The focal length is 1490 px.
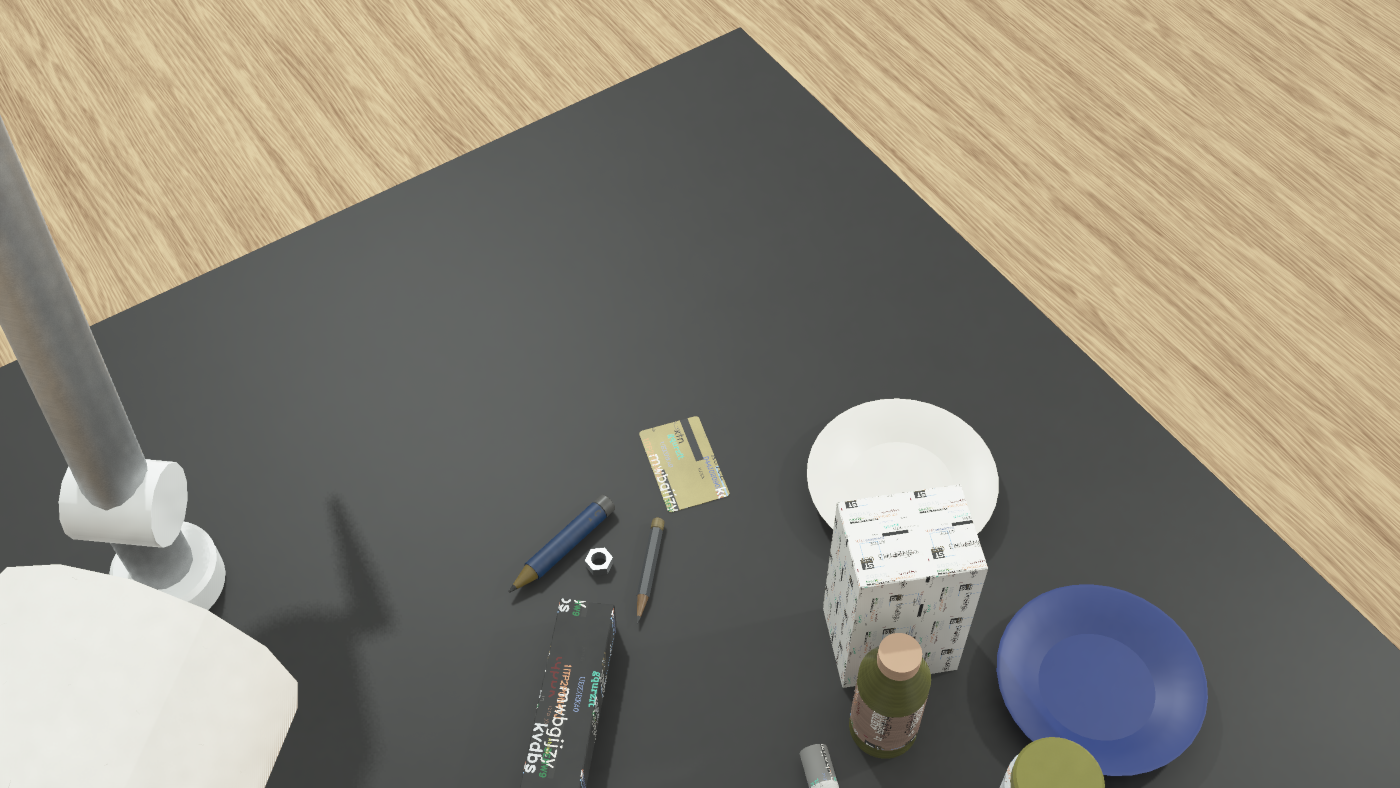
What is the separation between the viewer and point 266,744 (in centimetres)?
47.3

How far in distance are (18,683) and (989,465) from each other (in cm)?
92.2

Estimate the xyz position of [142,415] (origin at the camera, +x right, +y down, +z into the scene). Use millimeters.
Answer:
(-484, 19, 1298)

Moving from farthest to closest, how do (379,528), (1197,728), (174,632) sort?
(379,528) → (1197,728) → (174,632)

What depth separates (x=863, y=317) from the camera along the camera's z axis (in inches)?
53.55

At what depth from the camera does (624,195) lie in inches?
57.12

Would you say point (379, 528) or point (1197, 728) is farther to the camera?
point (379, 528)

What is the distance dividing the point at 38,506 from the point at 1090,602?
862mm

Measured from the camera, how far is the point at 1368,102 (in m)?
2.76

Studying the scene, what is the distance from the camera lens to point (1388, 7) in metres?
2.92

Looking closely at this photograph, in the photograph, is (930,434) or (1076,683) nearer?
(1076,683)

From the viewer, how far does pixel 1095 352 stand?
95.09 inches

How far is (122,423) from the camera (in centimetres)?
103.0

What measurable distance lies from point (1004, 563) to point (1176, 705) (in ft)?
0.56

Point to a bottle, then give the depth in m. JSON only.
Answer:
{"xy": [890, 697], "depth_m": 1.038}

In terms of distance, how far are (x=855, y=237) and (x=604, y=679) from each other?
0.51 meters

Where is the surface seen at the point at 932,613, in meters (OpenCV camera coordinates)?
(0.166, 0.157, 1.067)

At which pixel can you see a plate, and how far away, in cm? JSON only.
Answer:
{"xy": [900, 457], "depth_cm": 126.5}

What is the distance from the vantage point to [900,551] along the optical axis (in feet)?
3.39
